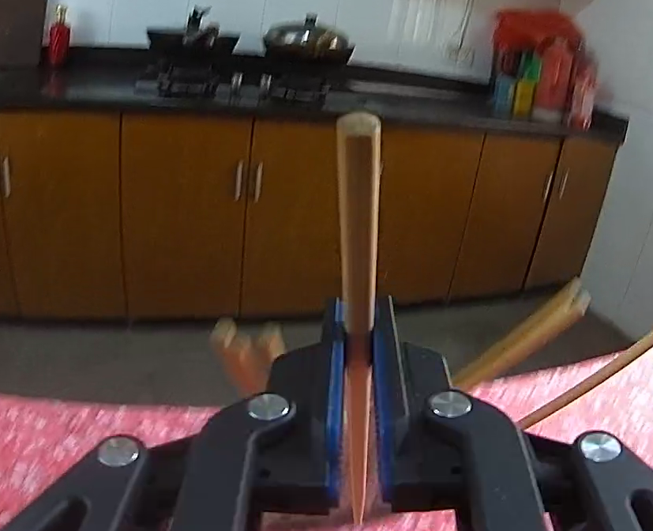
### How far is the point at (408, 508) located from the point at (434, 132)?
Options: 3.02 m | 11.88 m | 5.99 m | 1.52 m
1.52 m

### How far is the point at (434, 426) located from the point at (539, 88)?
Options: 2.09 m | 0.80 m | 0.50 m | 1.30 m
2.09 m

### How far is the point at (511, 275) located from the point at (79, 306)?
Options: 3.35 m | 1.62 m
1.62 m

### Is the point at (434, 426) nearer than 0.032 m to the camera or not?
Options: Yes | No
No

### Which is the closer of the two, the point at (511, 275) or the point at (434, 132)?
Options: the point at (511, 275) | the point at (434, 132)
the point at (434, 132)

### How far is the point at (79, 306) from where the picture was taken?
Options: 1.42 m | 0.78 m | 4.69 m | 2.58 m
1.42 m

### Tell me the distance from the camera to the point at (149, 9).
Options: 1.52 m | 0.84 m
1.52 m

### What's the depth to the point at (539, 88)?
Options: 1.82 m | 1.18 m
1.82 m

